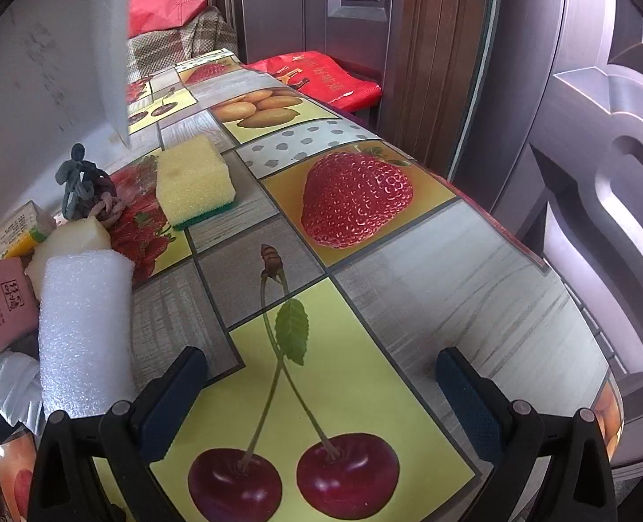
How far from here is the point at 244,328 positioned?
0.376ft

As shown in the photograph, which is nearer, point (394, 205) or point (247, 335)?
point (247, 335)

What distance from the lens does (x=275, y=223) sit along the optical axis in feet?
0.485

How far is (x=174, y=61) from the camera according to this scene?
450 mm

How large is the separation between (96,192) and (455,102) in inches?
14.03

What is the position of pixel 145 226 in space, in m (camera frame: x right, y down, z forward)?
(-0.114, -0.023, 0.151)

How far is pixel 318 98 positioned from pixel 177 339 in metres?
0.540

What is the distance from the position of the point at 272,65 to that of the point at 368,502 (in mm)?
783

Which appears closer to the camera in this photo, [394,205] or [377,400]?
[377,400]

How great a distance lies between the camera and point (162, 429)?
6.2 centimetres

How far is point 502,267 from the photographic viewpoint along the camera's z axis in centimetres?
12.7

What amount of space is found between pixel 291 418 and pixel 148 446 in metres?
0.056

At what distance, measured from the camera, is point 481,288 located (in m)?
0.121

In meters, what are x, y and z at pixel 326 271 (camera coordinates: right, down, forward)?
(0.002, 0.005, 0.130)

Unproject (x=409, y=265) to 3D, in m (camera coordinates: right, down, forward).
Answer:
(0.043, 0.002, 0.130)

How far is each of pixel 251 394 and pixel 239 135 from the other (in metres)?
0.194

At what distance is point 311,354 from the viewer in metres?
0.108

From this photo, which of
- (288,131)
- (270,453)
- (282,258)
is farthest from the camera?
(288,131)

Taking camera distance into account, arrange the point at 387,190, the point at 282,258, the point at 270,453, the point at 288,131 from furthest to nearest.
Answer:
the point at 288,131 > the point at 387,190 > the point at 282,258 > the point at 270,453

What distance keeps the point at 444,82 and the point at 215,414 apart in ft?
1.189

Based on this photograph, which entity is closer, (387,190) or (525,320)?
(525,320)

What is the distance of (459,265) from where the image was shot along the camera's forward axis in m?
0.130

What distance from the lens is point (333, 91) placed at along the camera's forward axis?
1.637ft
